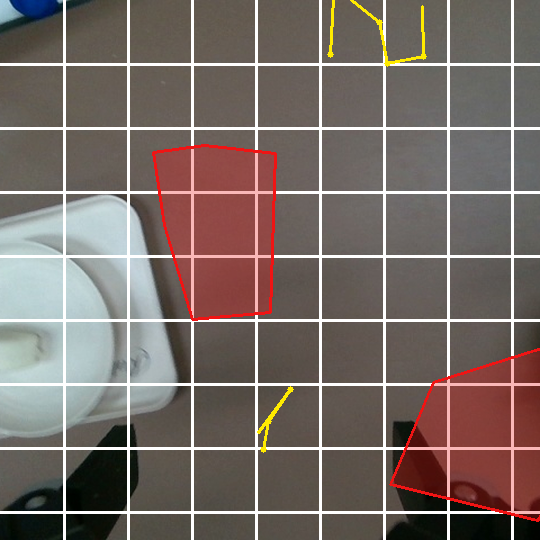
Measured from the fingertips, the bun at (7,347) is 37.1 centimetres away.
